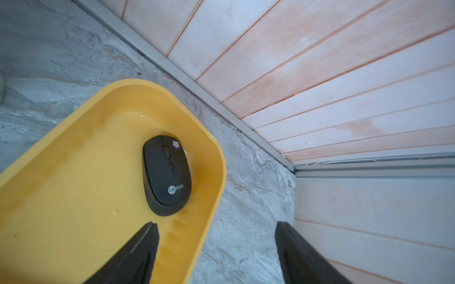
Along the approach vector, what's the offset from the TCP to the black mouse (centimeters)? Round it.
Roughly 10 cm.
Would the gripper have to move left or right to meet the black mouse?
Left.
